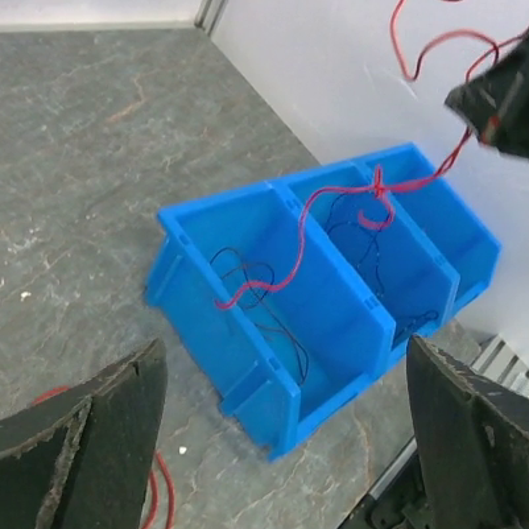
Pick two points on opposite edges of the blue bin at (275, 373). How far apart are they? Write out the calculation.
True size ≈ 24.8 cm
Opposite edges: (177, 206), (342, 406)
Size in the image = √((342 - 177)² + (406 - 206)²) = 259 px
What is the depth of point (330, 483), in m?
0.522
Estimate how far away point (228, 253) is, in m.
0.581
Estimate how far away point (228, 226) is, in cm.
54.0
